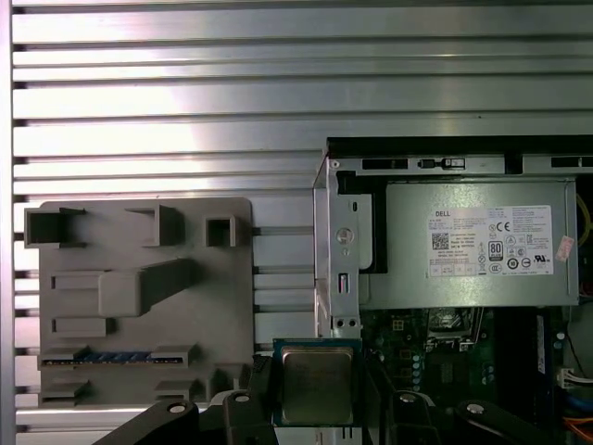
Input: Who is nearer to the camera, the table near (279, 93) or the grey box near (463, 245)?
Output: The closer one is the grey box.
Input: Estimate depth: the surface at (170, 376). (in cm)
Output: That's 37.1cm.
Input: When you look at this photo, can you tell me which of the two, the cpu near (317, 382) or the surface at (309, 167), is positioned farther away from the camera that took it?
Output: The surface at (309, 167) lies farther out.
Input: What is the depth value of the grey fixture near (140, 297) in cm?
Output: Its depth is about 23.6cm.
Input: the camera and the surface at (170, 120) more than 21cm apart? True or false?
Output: true
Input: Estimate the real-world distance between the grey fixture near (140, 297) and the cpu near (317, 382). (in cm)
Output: approx 14.1cm
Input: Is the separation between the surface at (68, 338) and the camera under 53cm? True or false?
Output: true
